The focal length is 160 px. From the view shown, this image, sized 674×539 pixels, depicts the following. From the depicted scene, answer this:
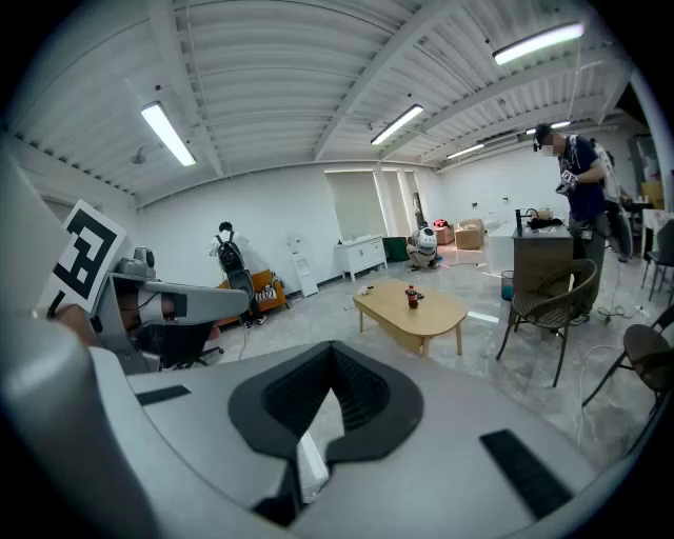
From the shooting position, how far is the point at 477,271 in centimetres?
207.7

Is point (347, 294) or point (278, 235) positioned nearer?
point (347, 294)

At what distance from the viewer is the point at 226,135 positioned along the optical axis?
1708 millimetres

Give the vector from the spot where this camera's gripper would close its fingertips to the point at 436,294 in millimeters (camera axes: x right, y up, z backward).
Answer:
(754, -162, -942)

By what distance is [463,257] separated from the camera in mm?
2826

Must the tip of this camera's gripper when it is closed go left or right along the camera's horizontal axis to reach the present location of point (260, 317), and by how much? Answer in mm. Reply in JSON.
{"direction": "left", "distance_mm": 1214}

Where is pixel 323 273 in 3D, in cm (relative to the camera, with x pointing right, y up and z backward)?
(-25.2, -17.9, -353.0)

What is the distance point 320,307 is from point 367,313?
129.8 centimetres

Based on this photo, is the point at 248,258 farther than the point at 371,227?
No

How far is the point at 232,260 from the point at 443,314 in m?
2.464

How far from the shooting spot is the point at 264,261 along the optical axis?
3.018 meters

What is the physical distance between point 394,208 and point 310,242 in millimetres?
2884

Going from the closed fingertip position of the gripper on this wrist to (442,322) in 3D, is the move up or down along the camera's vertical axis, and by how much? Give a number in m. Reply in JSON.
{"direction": "down", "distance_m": 0.263}

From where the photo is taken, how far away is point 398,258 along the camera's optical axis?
380.6 cm

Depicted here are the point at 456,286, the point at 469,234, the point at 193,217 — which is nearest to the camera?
the point at 456,286

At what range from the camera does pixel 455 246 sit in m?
3.771

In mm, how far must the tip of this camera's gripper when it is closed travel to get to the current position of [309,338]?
1816

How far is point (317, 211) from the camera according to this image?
11.173ft

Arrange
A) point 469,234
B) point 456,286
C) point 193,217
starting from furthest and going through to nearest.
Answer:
1. point 469,234
2. point 193,217
3. point 456,286

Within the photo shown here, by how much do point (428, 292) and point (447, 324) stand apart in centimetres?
43.6

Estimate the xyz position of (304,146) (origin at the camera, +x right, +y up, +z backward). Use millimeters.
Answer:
(-617, 2420, -2788)

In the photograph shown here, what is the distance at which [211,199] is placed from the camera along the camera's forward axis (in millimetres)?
2541

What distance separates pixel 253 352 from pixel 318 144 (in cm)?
365.3

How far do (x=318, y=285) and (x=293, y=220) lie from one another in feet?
4.967

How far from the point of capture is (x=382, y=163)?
415.0 cm

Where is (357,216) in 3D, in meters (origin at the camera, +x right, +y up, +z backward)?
(0.576, 1.258, -3.971)

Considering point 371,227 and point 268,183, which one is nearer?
point 268,183
